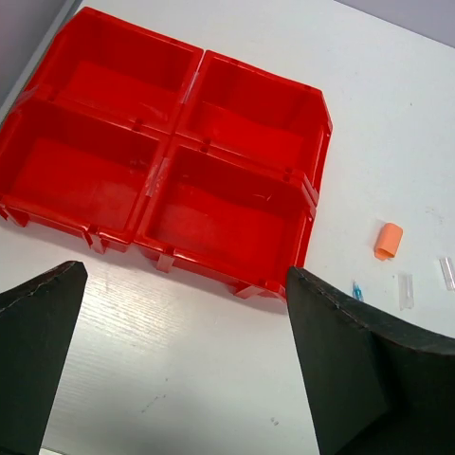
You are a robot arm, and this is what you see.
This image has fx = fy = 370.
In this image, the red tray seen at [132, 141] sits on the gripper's left.
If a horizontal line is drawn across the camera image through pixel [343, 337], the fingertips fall above it.
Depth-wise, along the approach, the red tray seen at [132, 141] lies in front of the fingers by 23.3 centimeters.
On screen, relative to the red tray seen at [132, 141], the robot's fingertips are lower.
